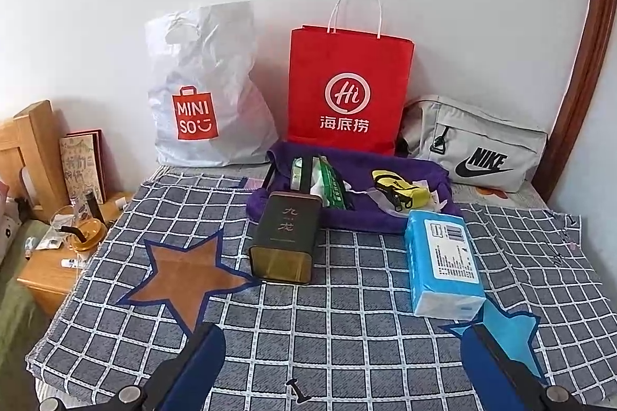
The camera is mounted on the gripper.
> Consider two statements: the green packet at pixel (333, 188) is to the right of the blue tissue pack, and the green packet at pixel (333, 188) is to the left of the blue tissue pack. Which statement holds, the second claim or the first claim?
the second claim
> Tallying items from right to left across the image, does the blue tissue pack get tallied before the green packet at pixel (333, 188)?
yes
